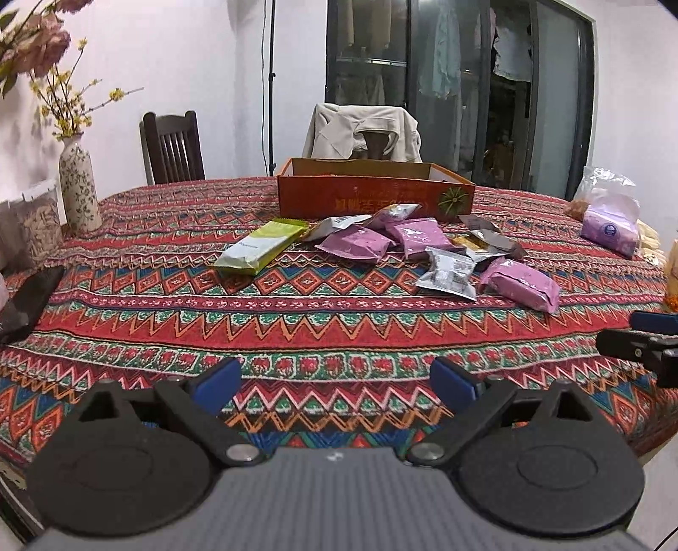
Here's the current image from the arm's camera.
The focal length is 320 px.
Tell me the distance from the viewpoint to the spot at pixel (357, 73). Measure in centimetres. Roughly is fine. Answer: 201 centimetres
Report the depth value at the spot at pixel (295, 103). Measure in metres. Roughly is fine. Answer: 1.77 metres
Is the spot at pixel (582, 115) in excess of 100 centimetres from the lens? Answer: yes
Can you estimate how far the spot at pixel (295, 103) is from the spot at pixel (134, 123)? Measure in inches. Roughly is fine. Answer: 50 inches
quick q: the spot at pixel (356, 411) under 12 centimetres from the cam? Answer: no
